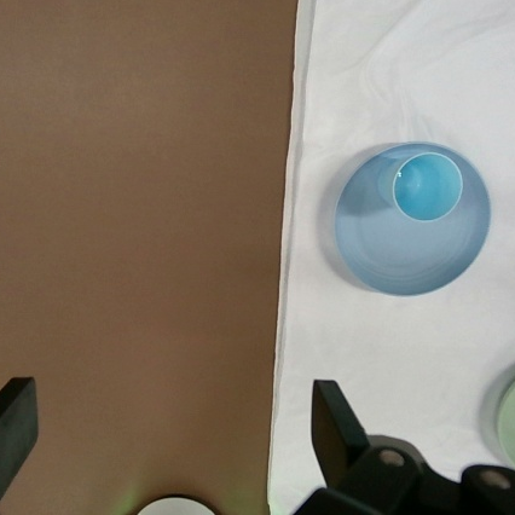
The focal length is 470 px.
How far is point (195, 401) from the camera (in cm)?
67.7
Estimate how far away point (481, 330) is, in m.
0.645
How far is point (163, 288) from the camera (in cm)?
64.3
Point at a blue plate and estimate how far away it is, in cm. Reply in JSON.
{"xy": [401, 255], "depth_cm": 61.7}
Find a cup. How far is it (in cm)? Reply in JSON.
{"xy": [421, 185], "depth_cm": 57.7}
